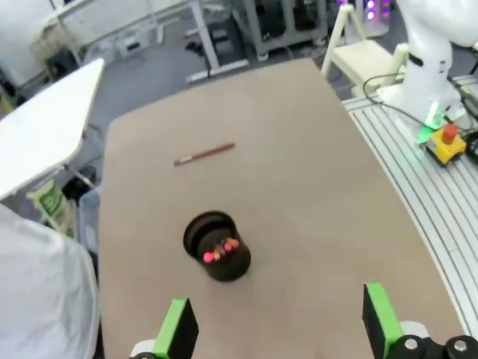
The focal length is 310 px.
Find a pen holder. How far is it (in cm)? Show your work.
Location: (212, 235)
Opposite edges: (193, 219), (245, 272)
Size in pixels = √((245 - 193)² + (272 - 219)²) = 74 px
Actual size ≈ 12.2 cm
Depth = focal length × actual size / size in pixels = 310 × 12.2 / 74 = 51.1 cm
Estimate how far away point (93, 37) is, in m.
3.100
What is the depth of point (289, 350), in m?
0.441
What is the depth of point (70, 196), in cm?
186.1
